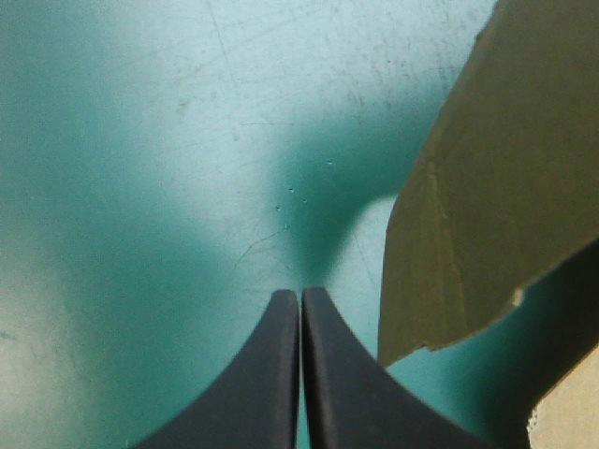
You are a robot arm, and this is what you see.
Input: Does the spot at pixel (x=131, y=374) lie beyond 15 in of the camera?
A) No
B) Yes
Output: A)
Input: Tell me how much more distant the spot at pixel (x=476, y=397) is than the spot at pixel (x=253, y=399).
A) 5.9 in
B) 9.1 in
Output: B)
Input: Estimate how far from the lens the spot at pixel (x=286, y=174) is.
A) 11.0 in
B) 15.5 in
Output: A)
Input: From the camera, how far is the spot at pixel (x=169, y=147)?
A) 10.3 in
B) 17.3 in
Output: A)
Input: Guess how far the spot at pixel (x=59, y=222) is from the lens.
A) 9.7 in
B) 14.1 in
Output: A)
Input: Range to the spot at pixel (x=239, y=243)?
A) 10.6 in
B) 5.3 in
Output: A)
